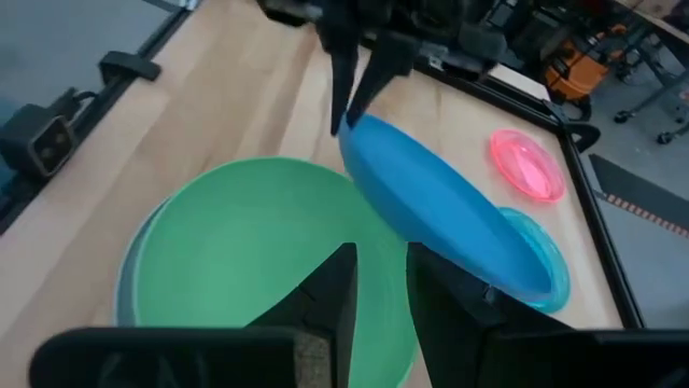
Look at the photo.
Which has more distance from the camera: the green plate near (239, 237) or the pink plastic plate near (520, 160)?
the pink plastic plate

